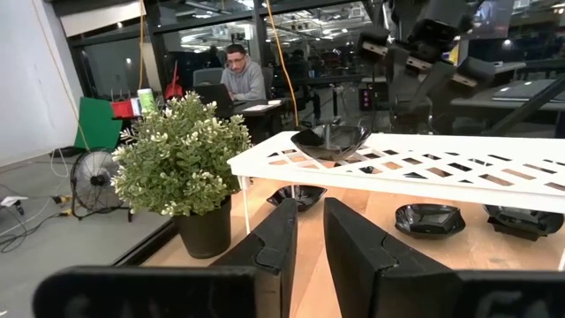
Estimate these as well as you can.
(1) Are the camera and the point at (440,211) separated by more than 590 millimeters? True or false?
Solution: False
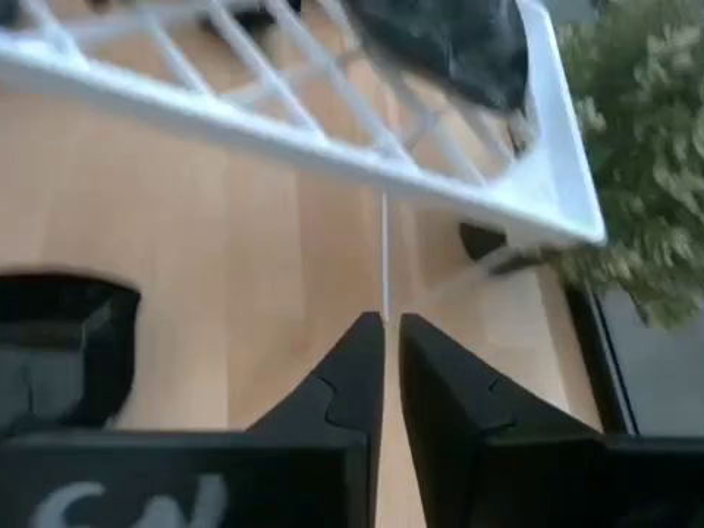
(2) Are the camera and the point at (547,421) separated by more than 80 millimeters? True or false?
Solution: False
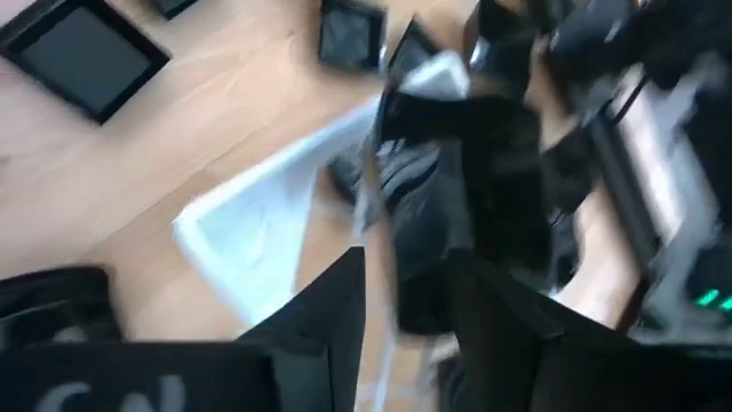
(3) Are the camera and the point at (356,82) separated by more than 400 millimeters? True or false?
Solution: False
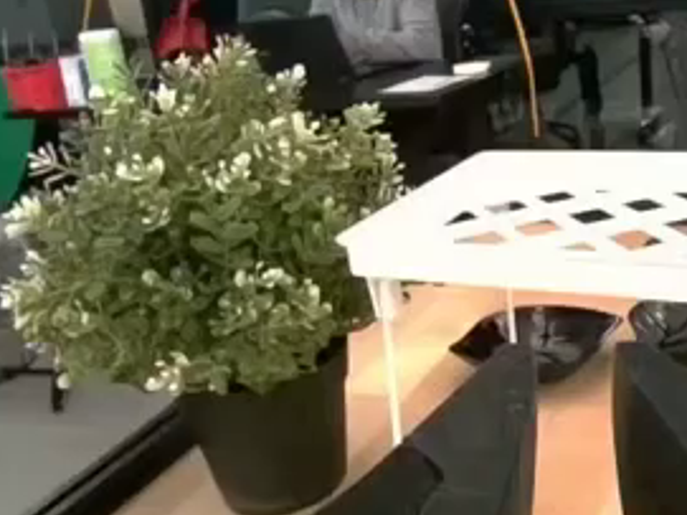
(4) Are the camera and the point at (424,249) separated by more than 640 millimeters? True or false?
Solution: False
